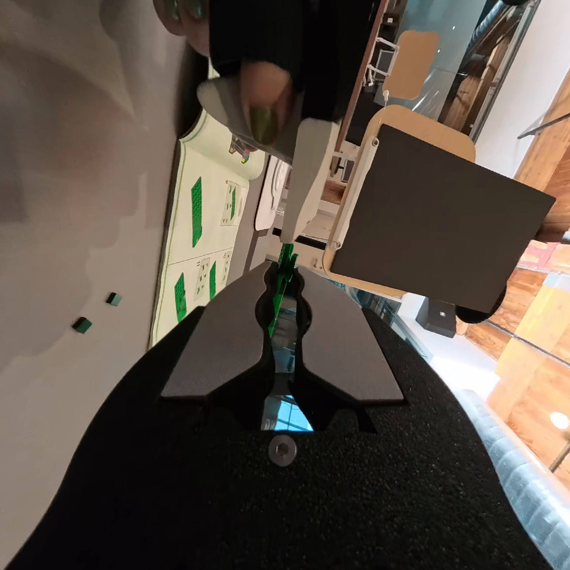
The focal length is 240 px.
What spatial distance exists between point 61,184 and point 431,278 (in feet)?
2.028

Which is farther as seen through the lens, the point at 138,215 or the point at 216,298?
the point at 138,215

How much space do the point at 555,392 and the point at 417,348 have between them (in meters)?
1.238

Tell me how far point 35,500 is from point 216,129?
0.296m

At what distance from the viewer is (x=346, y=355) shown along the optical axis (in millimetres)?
75

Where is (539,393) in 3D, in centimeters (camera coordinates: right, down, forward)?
(264.8, 113.3, 249.1)

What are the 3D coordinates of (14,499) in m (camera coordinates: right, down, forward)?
(-0.162, 0.128, 0.143)

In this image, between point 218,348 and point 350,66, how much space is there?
101 mm

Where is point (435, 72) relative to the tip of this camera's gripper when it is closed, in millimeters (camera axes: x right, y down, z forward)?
(2043, -2875, 3100)

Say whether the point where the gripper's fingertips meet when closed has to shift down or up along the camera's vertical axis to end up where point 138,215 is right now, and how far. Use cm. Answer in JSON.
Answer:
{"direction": "up", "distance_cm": 3.9}

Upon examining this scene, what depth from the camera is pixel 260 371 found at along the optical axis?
0.230 ft

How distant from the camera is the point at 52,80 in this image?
0.099 meters

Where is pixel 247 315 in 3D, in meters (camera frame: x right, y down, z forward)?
(-0.014, 0.011, 0.090)

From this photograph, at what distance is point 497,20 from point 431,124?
4962 mm

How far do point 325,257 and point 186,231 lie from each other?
0.327 m

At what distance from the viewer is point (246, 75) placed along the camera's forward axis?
85mm

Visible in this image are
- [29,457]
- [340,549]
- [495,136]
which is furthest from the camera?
[495,136]

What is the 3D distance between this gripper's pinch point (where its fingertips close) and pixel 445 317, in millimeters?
4189

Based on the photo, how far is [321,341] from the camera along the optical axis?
3.14 inches

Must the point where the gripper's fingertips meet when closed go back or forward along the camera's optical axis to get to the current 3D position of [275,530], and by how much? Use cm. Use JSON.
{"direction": "back", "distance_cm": 10.4}

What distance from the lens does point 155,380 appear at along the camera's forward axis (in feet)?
0.219

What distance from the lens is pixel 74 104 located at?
0.109 m

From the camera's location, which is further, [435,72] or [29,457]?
[435,72]

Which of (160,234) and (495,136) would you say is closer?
(160,234)

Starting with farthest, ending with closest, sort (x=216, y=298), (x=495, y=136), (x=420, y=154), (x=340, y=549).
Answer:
(x=495, y=136) > (x=420, y=154) > (x=216, y=298) > (x=340, y=549)

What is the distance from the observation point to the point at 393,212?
0.482 metres

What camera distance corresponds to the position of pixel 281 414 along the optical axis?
16.364 feet
